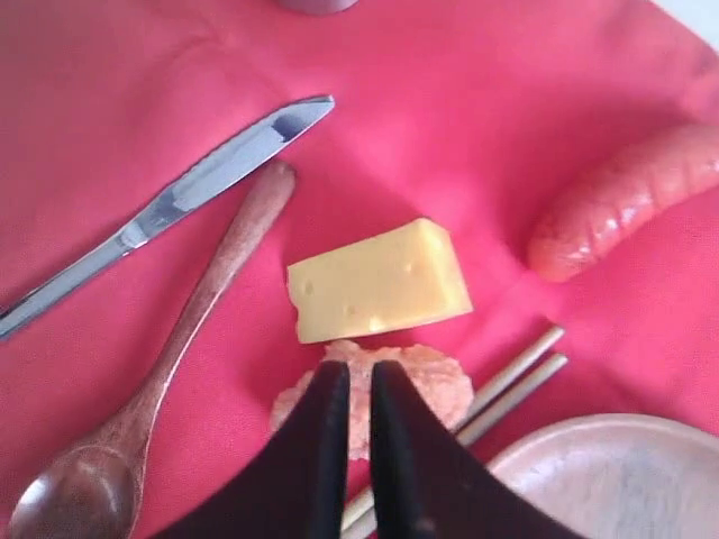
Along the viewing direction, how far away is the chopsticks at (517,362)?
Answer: Approximately 8.6 in.
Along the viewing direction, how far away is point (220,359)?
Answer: Approximately 8.7 in.
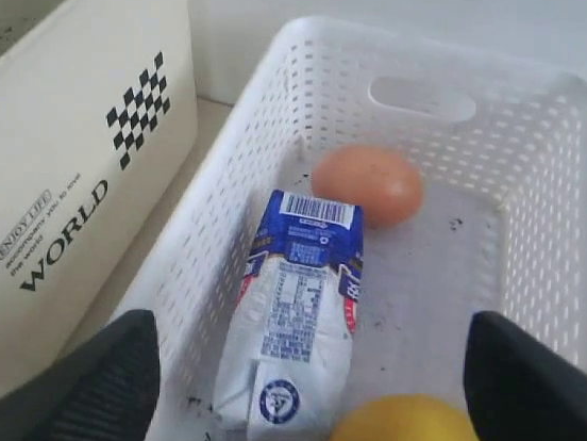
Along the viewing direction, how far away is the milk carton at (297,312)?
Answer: Approximately 8.0 in.
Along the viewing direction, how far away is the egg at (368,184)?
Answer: Approximately 10.5 in.
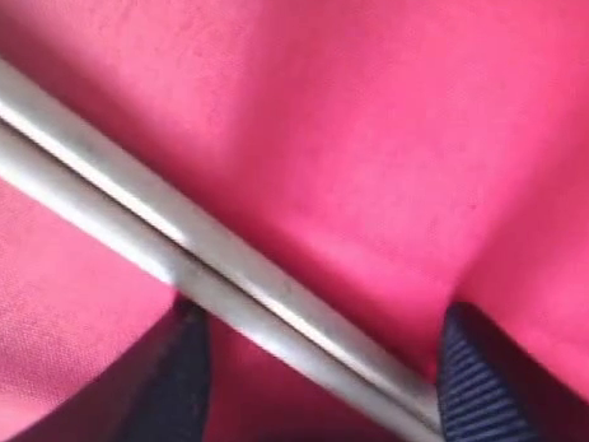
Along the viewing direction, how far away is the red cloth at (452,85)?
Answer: Approximately 3.8 in.
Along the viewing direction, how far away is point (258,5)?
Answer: Approximately 3.5 in.
